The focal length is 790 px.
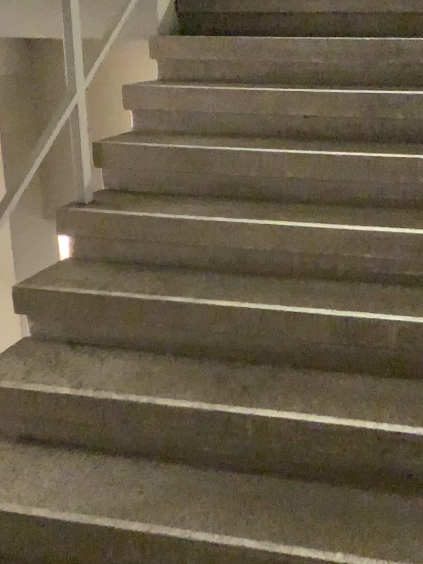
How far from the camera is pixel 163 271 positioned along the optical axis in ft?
7.88

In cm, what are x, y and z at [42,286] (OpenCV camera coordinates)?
(-47, 1, 228)

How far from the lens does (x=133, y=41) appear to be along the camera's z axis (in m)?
3.49

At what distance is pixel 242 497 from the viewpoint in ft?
5.92

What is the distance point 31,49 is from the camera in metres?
3.63

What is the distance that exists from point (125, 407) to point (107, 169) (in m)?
1.04

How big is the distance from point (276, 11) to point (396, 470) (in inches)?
81.2

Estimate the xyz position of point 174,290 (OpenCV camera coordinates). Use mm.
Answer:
(-103, 24, 2254)

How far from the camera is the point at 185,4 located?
3267 mm

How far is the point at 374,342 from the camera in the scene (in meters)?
2.03

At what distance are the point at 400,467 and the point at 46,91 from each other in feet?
8.43

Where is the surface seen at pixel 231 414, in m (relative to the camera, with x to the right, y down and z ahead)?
(0.05, 0.31, 1.87)

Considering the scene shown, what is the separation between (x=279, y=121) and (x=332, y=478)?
53.4 inches

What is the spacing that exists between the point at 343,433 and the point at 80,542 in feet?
2.10

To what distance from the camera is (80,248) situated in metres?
2.51

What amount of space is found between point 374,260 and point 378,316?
26cm

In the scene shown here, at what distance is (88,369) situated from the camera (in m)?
2.15

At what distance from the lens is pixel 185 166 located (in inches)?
104
